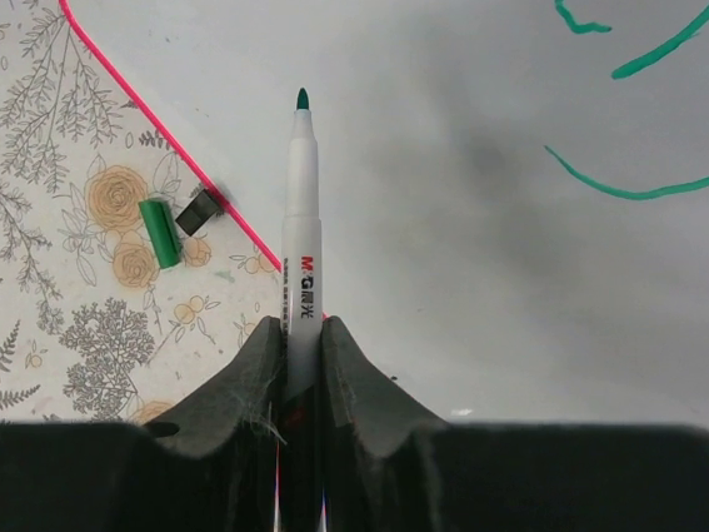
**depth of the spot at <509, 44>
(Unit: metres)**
approximately 0.162m

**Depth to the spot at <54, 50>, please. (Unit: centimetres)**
approximately 30.5cm

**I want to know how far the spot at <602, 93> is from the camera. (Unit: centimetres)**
approximately 15.6cm

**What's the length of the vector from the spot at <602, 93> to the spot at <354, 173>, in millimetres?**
approximately 100mm

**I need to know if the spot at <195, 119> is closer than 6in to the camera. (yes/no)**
no

